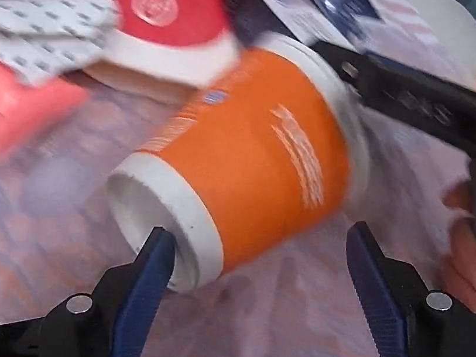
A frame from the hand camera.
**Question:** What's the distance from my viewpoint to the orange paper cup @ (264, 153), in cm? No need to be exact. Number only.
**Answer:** 13

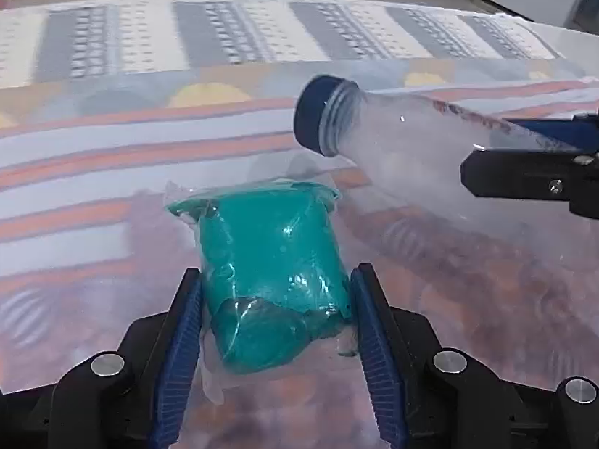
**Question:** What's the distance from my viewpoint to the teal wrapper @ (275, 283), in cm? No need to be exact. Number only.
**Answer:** 10

